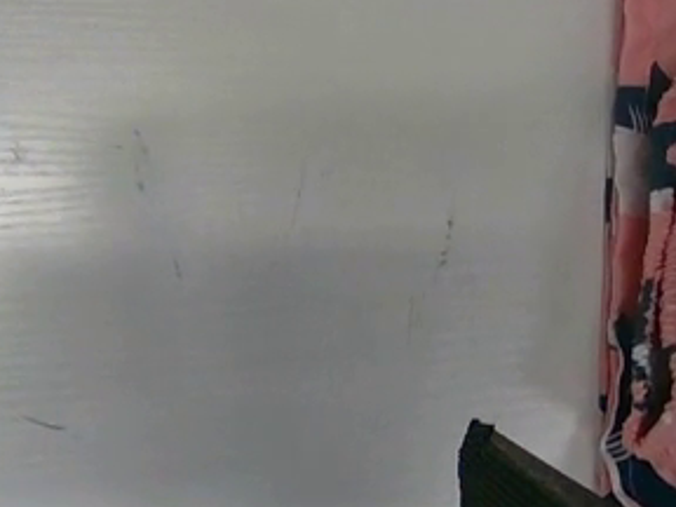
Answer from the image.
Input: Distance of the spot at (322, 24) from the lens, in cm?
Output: 30.5
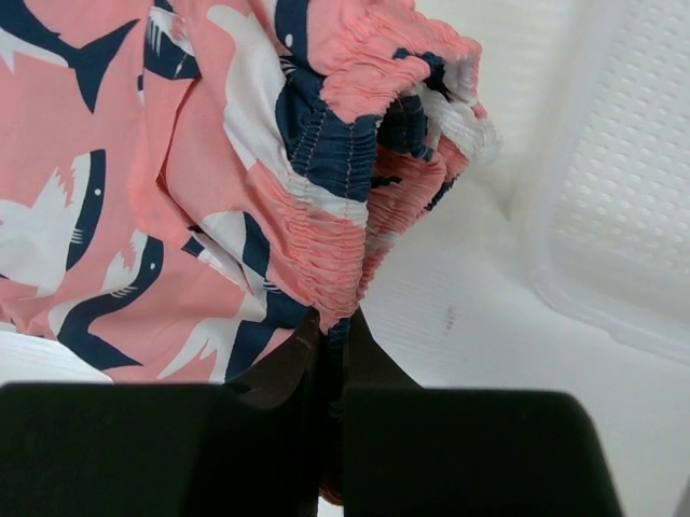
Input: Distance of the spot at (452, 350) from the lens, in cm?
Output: 29.9
